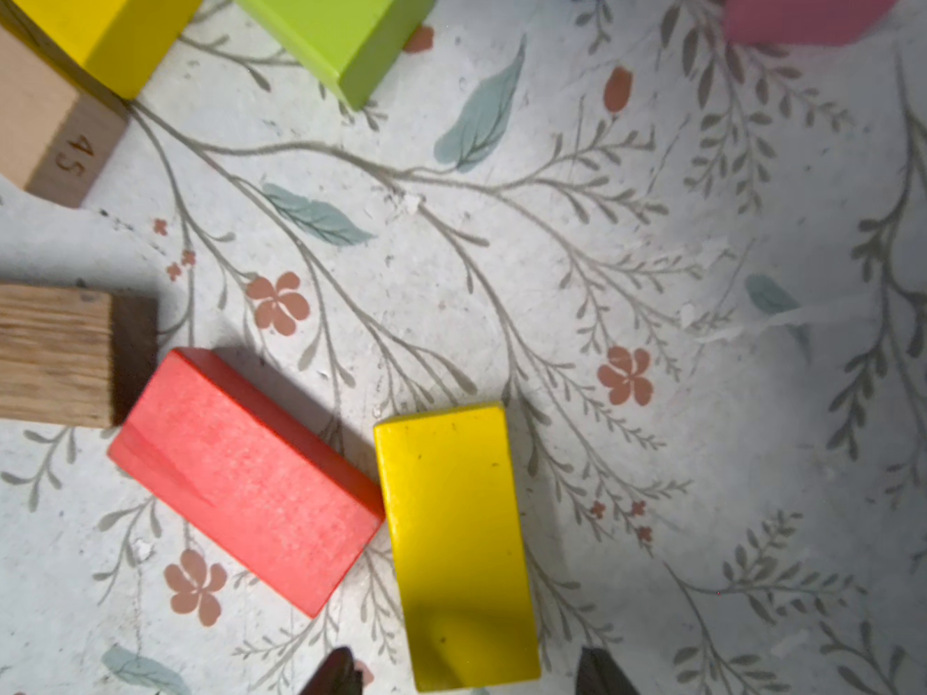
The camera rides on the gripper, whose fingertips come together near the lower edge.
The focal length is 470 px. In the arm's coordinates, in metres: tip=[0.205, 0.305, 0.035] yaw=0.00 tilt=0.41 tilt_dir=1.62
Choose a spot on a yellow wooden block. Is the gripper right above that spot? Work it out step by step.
Yellow wooden block: pixel (456, 542)
Spot straight below the gripper: (475, 639)
Offset right in the picture ≈ -0.005 m
Offset up in the picture ≈ 0.021 m
Picture right, in the arm's axes = (cos(yaw), sin(yaw)) = (cos(0.00), sin(0.00)) = (1.000, 0.000)
Picture up, in the arm's axes = (-sin(yaw), cos(yaw)) = (0.000, 1.000)
Move = offset right · picture right + offset up · picture up = -0.005 · (1.000, 0.000) + 0.021 · (0.000, 1.000) = (-0.005, 0.021) m
Target = tip + move = (0.205, 0.305) + (-0.005, 0.021) = (0.200, 0.326) m
Length of the move = √((-0.005)² + 0.021²) = 0.022 m
Lined up (within 0.02 m)? 0.022 ≥ 0.02, so no
